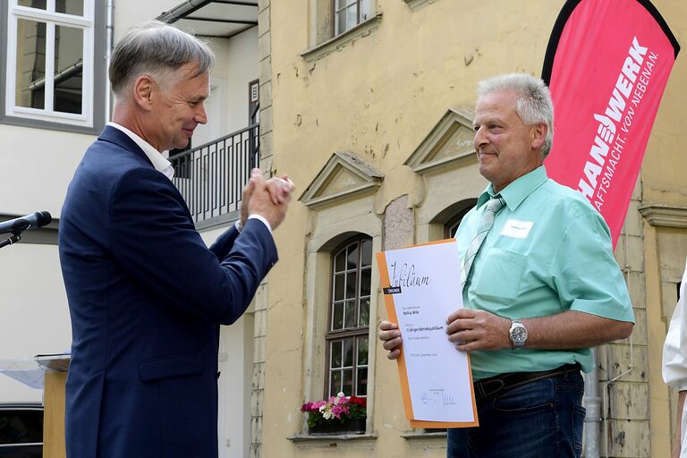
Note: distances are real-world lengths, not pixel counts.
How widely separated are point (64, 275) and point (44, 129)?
1740 centimetres

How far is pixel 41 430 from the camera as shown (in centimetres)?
1189

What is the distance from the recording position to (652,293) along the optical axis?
32.5 feet

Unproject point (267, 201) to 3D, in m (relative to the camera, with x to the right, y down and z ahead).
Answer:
(-0.21, -0.07, 3.34)

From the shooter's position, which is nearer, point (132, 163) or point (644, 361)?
point (132, 163)

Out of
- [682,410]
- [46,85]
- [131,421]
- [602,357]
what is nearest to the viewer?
[131,421]

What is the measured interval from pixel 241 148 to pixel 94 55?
4.10m

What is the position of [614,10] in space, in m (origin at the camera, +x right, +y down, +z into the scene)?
(1.90, -1.54, 8.69)

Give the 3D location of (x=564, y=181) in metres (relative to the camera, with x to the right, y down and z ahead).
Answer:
(1.44, -0.31, 8.05)

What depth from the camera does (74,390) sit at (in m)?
3.10

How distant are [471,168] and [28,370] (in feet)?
14.7

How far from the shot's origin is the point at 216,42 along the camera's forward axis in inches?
820

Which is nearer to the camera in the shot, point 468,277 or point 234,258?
point 234,258

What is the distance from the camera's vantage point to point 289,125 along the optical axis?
15.0m

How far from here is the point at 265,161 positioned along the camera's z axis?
51.1ft

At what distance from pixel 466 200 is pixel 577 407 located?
7.80m

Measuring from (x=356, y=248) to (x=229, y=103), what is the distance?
7482 millimetres

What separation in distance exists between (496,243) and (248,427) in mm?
14916

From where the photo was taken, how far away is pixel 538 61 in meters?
10.7

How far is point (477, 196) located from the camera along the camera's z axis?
36.9 feet

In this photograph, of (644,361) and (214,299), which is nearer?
(214,299)

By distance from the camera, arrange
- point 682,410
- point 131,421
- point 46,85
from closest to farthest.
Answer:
point 131,421 → point 682,410 → point 46,85

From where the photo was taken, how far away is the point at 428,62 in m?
12.3
